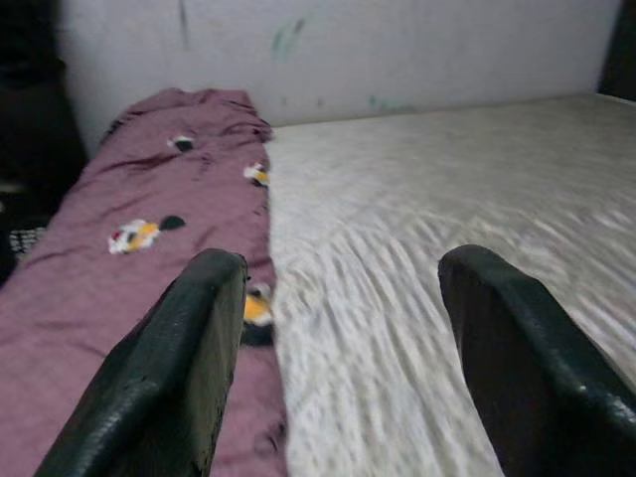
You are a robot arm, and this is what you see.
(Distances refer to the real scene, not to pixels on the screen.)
- how far the spot at [51, 327] from the spot at [396, 432]
- Just about 469 millimeters.
- how far the spot at [509, 197] from the spot at [316, 311]
- Just about 496 millimeters.
- how far the spot at [444, 190] from the spot at [471, 430]
- Just about 557 millimeters.
- How much distance separates the camera from the spot at [51, 327]?
- I'd estimate 548 millimeters.
